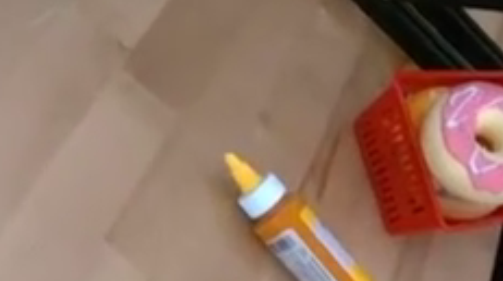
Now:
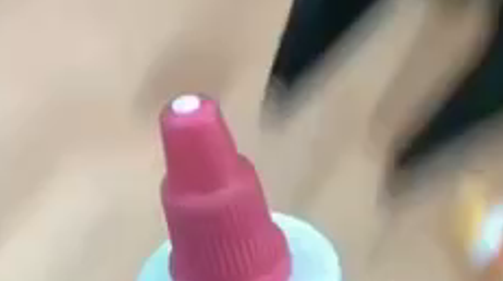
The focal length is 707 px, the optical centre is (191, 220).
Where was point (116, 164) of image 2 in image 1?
out of view
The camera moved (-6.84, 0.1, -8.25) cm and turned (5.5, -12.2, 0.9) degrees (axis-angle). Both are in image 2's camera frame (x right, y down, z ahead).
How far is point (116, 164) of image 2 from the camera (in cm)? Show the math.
Same point in image 1: out of view, so can't triangulate
Depth ≈ 43.9 cm
